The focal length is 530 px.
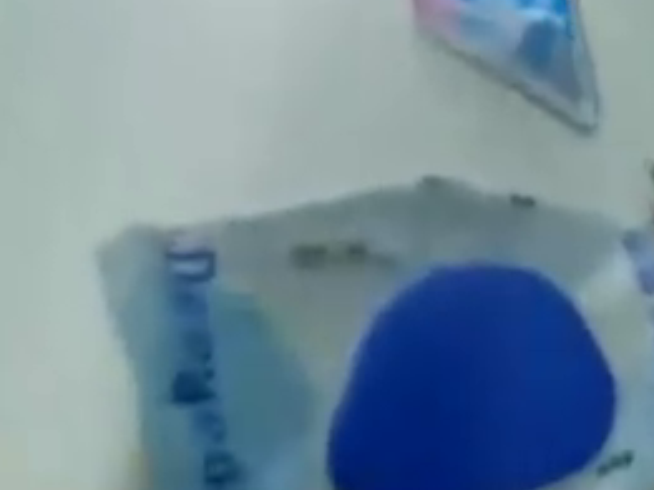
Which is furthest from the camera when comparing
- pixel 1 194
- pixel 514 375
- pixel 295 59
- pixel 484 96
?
pixel 484 96

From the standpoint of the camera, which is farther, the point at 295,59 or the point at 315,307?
the point at 295,59

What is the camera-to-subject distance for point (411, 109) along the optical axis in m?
0.205

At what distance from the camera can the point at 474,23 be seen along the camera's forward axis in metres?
0.216

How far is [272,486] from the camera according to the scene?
0.120m

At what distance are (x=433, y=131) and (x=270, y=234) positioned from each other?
0.094m

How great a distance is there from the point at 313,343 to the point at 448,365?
42mm

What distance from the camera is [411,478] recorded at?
5.25 inches

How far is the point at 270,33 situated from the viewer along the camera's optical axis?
0.644ft

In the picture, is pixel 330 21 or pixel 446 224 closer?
pixel 446 224

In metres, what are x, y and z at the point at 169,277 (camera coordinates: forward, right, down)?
(0.125, -0.038, 0.008)

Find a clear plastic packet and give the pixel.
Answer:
[265, 383]

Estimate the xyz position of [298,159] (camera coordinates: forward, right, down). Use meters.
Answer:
(0.177, -0.009, -0.028)

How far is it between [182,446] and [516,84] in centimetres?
21.5

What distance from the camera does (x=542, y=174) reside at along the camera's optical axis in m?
0.220

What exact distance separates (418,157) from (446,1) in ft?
0.269

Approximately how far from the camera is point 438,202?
0.172 metres

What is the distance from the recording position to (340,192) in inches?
6.98
